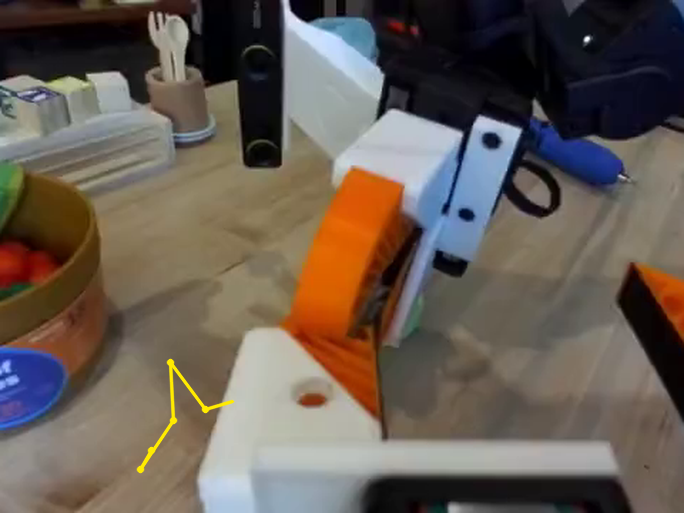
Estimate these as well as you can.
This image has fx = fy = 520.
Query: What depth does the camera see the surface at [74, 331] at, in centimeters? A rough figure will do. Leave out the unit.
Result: 29
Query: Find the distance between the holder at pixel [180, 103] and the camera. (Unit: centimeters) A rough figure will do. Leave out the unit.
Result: 57
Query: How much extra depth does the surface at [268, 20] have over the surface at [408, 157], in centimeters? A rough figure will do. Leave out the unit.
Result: 11
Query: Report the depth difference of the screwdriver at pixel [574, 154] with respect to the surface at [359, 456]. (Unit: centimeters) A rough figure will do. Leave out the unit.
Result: 53
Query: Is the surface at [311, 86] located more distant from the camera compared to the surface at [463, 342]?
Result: no
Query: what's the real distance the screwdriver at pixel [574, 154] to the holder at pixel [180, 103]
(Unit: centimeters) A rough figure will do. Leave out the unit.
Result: 46
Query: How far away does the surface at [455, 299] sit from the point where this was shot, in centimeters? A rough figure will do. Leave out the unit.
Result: 43
